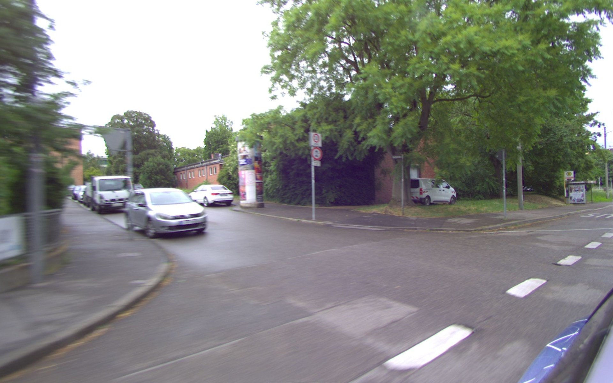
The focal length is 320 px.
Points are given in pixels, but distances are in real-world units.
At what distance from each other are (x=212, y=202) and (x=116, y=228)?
10.1m

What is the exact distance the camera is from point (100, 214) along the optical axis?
55.3ft

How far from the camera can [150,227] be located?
9.81m

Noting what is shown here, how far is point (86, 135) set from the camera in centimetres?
597

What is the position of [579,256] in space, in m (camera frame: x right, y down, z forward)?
(6.10, 1.45, 6.97)

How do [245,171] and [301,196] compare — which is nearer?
[245,171]

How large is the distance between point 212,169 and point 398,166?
1373 inches

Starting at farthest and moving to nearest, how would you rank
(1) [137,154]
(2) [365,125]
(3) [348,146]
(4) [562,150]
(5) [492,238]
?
(1) [137,154] > (4) [562,150] > (3) [348,146] > (2) [365,125] > (5) [492,238]

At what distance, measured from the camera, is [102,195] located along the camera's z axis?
17.8m

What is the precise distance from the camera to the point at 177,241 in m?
8.92

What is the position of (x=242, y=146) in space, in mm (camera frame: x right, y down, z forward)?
(-3535, -2322, 18615)

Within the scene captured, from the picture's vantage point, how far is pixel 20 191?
245 inches

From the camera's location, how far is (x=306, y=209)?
1700cm

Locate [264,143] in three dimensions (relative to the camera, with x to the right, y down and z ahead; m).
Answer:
(-1.94, -2.21, 16.21)

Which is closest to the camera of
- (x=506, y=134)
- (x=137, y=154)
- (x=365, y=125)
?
(x=365, y=125)

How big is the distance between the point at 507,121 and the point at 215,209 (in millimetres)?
15659

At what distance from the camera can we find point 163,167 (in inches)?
1990

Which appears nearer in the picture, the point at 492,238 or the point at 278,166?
the point at 492,238

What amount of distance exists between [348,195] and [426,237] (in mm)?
11533

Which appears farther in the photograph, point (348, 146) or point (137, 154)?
point (137, 154)

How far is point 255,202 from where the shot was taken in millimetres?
18542

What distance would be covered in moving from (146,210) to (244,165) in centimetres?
883

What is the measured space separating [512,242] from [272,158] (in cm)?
1555
